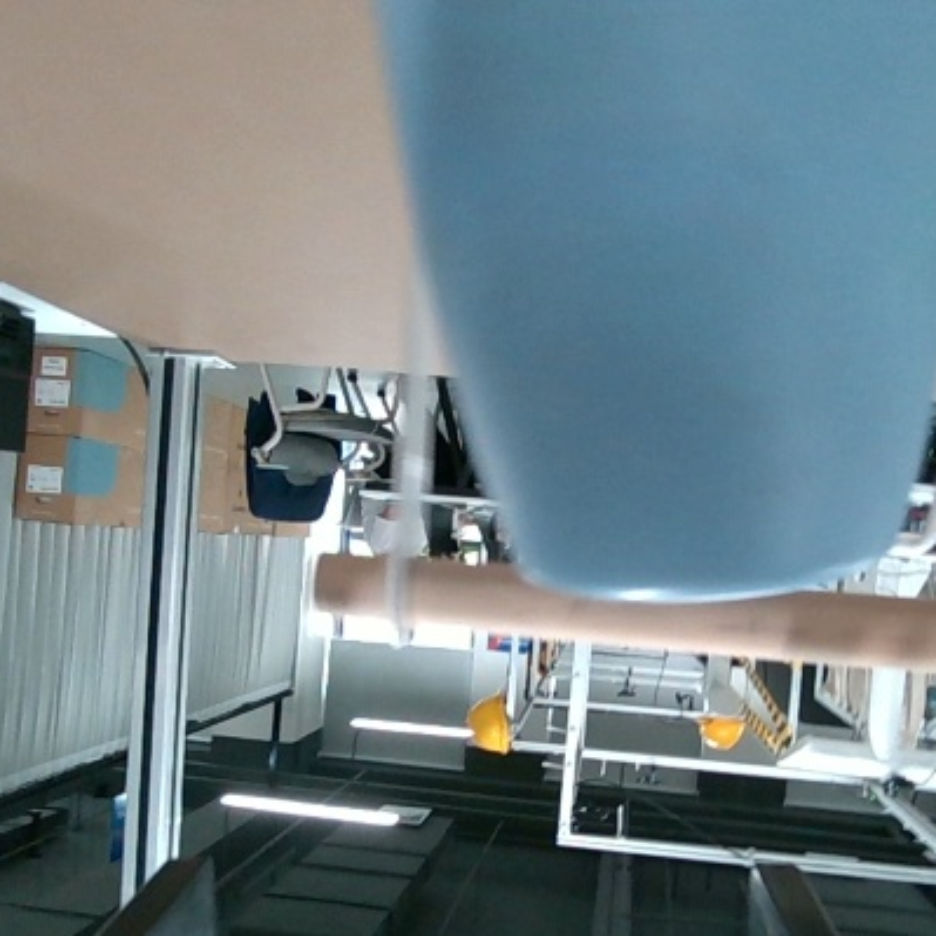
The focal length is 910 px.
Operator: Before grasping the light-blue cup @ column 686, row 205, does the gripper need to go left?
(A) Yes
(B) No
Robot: B
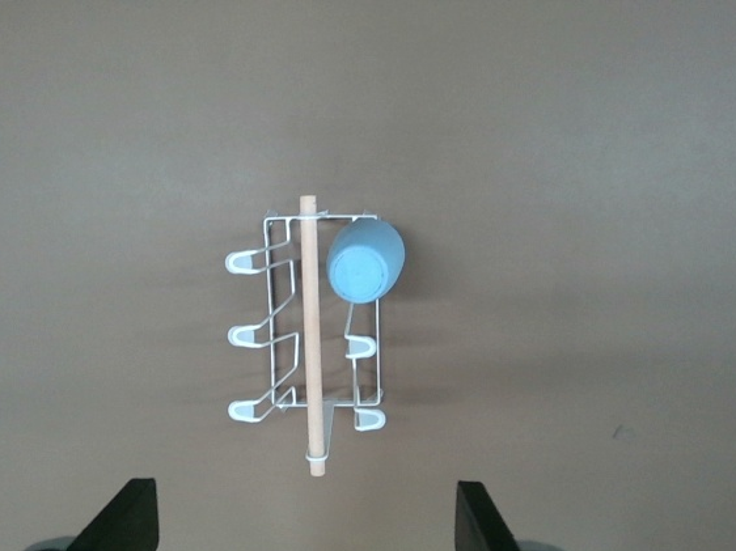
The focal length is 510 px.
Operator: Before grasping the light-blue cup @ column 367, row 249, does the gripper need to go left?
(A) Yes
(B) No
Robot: B
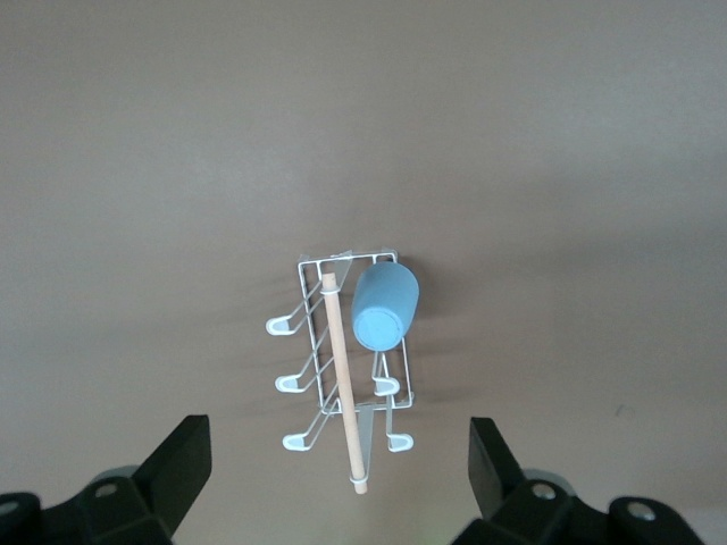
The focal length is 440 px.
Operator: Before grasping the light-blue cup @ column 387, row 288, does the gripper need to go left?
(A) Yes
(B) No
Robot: B
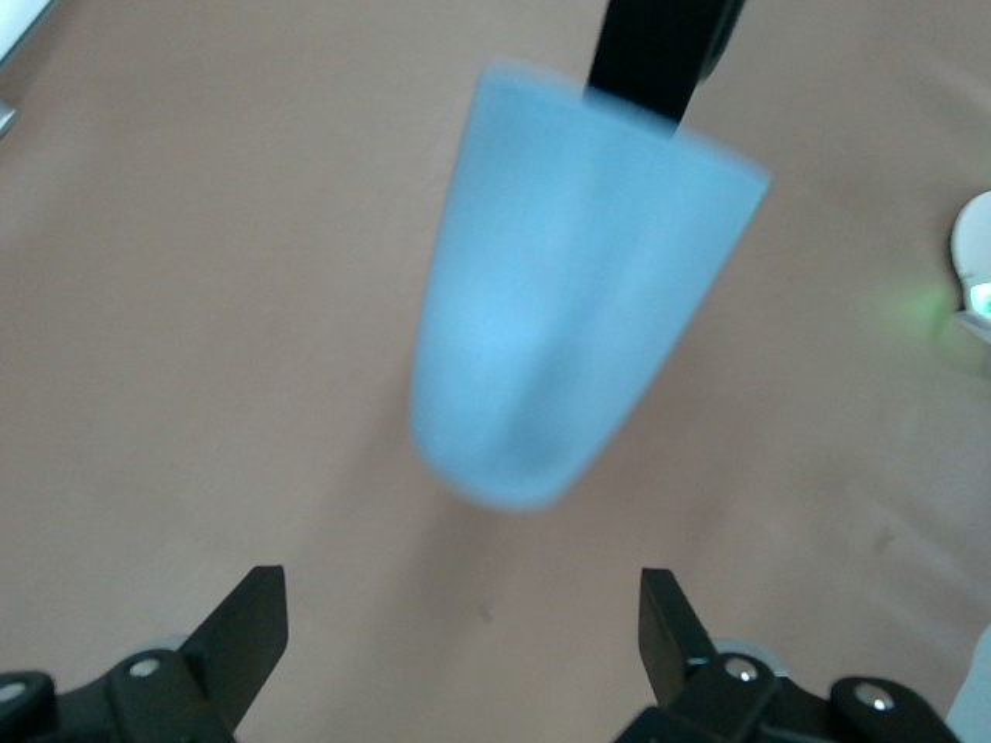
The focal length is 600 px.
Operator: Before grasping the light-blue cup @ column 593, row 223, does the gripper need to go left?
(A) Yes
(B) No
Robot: B
